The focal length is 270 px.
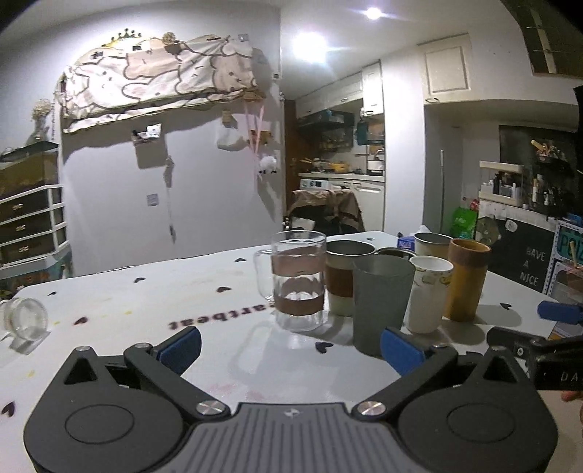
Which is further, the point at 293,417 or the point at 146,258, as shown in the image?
the point at 146,258

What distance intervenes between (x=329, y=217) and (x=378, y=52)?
4.953 ft

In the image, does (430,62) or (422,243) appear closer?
(422,243)

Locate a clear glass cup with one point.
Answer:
(23, 321)

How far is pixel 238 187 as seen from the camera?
50.49 inches

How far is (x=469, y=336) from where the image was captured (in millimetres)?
335

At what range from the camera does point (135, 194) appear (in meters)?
1.081

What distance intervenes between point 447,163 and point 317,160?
196.1cm

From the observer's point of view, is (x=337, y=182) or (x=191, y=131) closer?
(x=191, y=131)

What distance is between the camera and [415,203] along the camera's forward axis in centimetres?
182.7

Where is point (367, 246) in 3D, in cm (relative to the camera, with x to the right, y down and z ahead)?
(11.8, -3.1, 41.7)

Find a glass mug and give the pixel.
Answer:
(298,280)

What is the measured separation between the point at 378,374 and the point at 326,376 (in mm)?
60

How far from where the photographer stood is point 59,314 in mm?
392

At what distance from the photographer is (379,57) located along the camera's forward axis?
1679 millimetres

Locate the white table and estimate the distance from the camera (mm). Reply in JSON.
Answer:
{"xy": [146, 302], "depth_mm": 461}

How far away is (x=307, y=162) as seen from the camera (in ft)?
11.025

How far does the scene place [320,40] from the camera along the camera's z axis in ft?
4.902

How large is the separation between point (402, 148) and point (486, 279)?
1.632 meters

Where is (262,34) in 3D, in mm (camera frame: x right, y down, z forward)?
(-157, -1232, 1048)
